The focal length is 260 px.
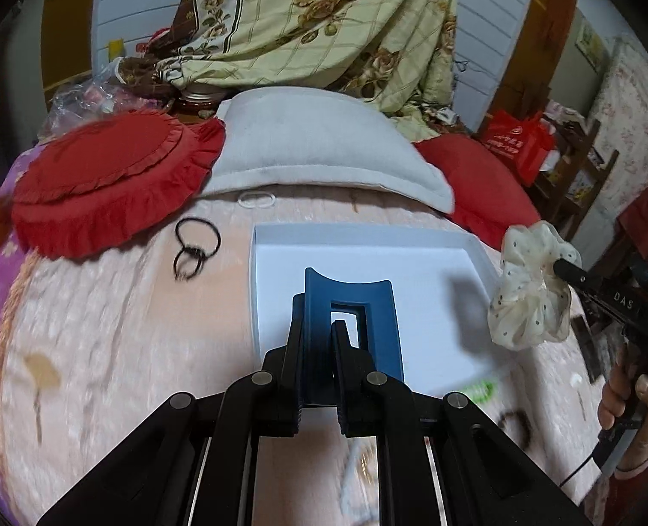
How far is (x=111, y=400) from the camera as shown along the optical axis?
0.16 metres

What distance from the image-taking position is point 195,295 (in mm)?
251

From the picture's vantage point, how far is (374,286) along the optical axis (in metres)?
0.14

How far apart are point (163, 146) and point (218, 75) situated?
1.479ft

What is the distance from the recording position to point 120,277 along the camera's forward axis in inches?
9.32

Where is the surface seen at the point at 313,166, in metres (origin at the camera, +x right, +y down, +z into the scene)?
(-0.014, -0.132, 0.344)

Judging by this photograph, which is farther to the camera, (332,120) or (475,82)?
(475,82)

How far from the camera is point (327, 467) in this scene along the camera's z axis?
17.5 cm

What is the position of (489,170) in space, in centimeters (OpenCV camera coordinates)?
(36.2, -20.1, 46.6)

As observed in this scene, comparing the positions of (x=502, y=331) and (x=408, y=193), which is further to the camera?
(x=408, y=193)

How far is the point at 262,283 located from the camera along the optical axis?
10.89 inches

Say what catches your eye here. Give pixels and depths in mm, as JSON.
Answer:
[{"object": "bed", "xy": [106, 329], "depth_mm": 196}, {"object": "white tray", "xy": [427, 286], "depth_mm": 326}, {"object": "white pillow", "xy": [320, 149], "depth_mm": 341}]

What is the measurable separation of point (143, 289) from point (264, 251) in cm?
14.7

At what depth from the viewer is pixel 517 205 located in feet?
1.43

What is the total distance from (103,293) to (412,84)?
100.6 cm

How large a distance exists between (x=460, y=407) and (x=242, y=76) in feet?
2.62

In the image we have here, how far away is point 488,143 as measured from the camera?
100.4 centimetres

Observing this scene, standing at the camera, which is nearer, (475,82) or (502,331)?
(502,331)
